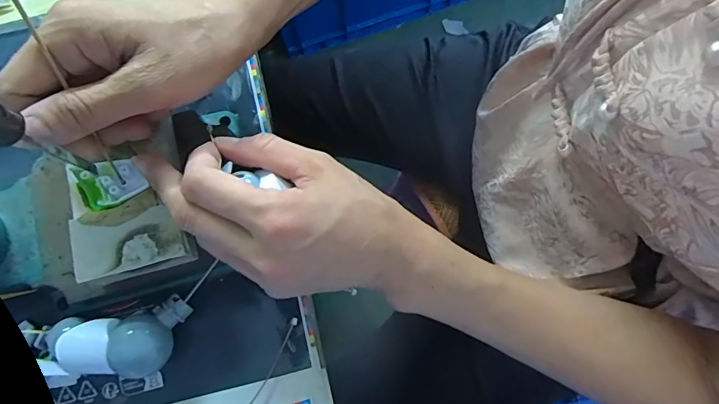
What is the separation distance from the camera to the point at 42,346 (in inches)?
10.76

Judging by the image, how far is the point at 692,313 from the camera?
33.9 centimetres

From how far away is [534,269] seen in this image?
15.26 inches

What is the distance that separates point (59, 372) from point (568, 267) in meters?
0.365

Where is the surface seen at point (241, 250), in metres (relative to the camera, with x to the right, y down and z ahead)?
(-0.058, 0.024, 0.221)

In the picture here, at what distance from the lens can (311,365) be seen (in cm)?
29.1

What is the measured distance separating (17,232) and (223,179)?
0.160 m

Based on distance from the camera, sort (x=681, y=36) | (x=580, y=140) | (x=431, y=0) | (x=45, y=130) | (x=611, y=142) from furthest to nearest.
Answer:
(x=431, y=0), (x=580, y=140), (x=611, y=142), (x=45, y=130), (x=681, y=36)

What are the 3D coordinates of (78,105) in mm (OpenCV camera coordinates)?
(-131, -45, 210)

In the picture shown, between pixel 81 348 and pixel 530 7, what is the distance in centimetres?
124.0

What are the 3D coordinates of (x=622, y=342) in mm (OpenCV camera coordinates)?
(157, 84, 268)

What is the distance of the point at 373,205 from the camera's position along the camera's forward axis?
0.242m

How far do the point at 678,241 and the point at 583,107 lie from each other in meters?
0.089

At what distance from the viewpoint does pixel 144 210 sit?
255mm

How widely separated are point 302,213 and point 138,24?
0.385 feet

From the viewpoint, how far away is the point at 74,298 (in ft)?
0.888

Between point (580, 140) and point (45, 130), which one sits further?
point (580, 140)

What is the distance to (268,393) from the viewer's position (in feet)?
0.927

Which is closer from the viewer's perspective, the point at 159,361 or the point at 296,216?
the point at 296,216

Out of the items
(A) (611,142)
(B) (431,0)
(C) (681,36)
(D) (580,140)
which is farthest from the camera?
(B) (431,0)

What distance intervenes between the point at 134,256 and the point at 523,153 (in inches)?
11.99

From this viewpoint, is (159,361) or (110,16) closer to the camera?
(110,16)

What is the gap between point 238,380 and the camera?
11.28 inches
